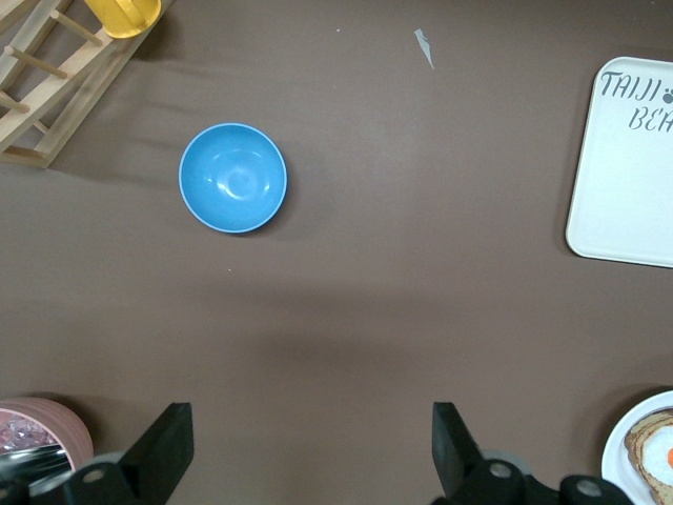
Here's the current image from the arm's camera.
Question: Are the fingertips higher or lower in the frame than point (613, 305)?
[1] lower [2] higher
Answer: 1

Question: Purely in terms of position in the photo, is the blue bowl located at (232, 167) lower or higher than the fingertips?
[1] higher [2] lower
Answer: 1

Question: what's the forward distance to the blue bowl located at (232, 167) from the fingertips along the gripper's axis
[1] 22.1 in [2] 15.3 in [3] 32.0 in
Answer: 2

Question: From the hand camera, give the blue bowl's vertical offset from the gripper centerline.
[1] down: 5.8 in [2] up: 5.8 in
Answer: 2

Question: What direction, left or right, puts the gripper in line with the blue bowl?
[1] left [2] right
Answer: 1

